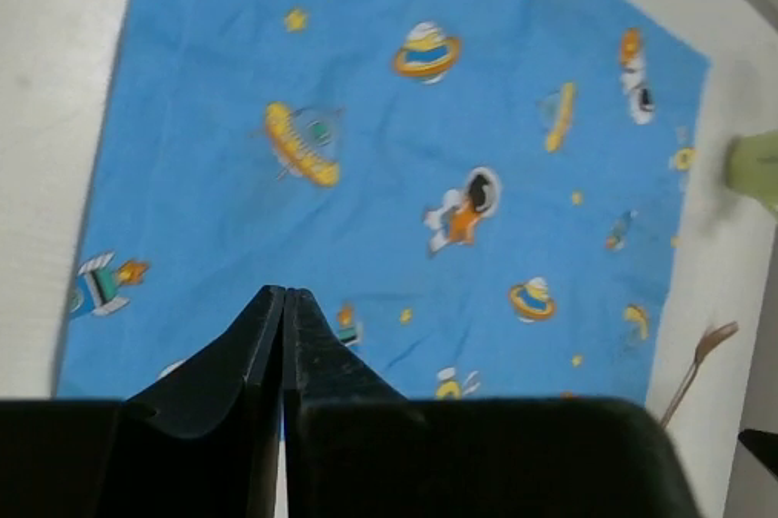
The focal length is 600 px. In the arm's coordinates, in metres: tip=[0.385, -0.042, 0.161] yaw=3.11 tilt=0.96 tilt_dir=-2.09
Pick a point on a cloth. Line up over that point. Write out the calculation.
Cloth: at (385, 104)
Where the gripper would land: (110, 246)
Offset right in the image ≈ 0.164 m
Offset up in the image ≈ 0.074 m
Image right, in the arm's axes = (cos(yaw), sin(yaw)) = (cos(3.11), sin(3.11)) = (-1.000, 0.032)
Image up, in the arm's axes = (-sin(yaw), cos(yaw)) = (-0.032, -1.000)
Move = offset right × image right + offset up × image up = 0.164 × (-1.000, 0.032) + 0.074 × (-0.032, -1.000) = (-0.166, -0.069) m
Target = tip + move = (0.385, -0.042) + (-0.166, -0.069) = (0.219, -0.111) m
Length of the move = √((-0.166)² + (-0.069)²) = 0.180 m
Lined up already (within 0.02 m)? 0.180 ≥ 0.02, so no
